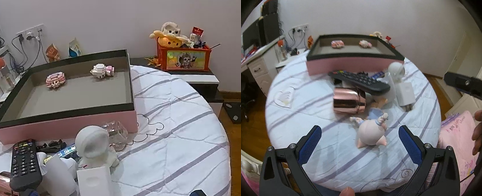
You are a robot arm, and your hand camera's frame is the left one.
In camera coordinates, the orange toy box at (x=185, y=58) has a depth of 1.037 m.
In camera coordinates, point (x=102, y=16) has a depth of 1.132 m.
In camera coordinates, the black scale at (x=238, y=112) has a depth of 1.272 m.
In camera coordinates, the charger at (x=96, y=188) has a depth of 0.186 m.
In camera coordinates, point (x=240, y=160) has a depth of 0.939 m.
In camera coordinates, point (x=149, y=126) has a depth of 0.297 m.
